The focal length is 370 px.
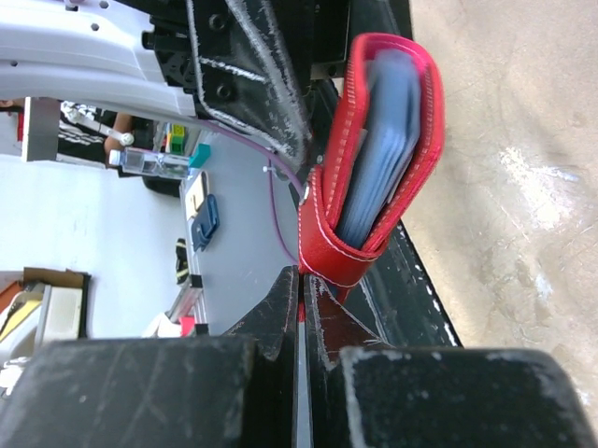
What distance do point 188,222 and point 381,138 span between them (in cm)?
77.5

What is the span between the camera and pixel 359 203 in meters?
0.114

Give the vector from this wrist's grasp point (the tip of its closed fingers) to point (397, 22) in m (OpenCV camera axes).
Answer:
(0.039, -0.103, 0.001)

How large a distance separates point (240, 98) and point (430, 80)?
0.087 metres

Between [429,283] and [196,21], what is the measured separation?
0.785 ft

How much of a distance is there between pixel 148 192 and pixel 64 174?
569mm

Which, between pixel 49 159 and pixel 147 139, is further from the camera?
pixel 147 139

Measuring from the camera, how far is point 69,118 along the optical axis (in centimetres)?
131.4

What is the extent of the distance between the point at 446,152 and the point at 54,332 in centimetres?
236.7

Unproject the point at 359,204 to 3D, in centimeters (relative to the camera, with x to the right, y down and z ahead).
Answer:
(1.6, -0.8, 11.4)

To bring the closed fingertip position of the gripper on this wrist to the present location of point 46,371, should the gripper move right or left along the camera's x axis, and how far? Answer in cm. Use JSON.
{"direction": "left", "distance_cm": 2.1}

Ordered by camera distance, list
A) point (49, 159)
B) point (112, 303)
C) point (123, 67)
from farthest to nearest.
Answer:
1. point (112, 303)
2. point (49, 159)
3. point (123, 67)

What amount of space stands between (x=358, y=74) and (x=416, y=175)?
0.111 ft

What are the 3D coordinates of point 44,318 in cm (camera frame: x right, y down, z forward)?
(-145.5, 49.5, 201.6)

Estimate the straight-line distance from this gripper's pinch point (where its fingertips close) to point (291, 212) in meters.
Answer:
0.325

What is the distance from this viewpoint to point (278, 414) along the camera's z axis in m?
0.057

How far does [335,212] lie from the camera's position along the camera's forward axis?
11.8 cm

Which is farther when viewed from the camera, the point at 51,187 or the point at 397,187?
the point at 51,187

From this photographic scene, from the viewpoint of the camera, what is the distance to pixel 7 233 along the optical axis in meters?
2.219

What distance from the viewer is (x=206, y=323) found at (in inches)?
28.35

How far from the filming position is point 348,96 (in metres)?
0.104

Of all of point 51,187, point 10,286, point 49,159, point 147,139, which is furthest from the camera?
point 51,187

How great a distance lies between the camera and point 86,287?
2.280 meters

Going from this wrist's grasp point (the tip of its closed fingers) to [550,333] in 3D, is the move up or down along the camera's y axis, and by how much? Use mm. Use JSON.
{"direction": "down", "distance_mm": 44}

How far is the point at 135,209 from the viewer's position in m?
2.717

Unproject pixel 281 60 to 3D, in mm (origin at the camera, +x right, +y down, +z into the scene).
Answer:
(-9, -63, 136)

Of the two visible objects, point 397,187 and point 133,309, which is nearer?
point 397,187
